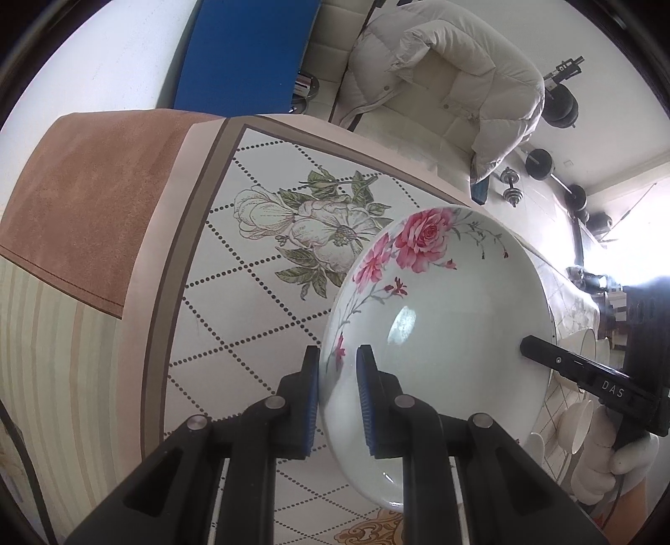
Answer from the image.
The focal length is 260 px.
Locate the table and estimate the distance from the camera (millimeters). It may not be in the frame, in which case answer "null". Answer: <235, 268>, 193 millimetres
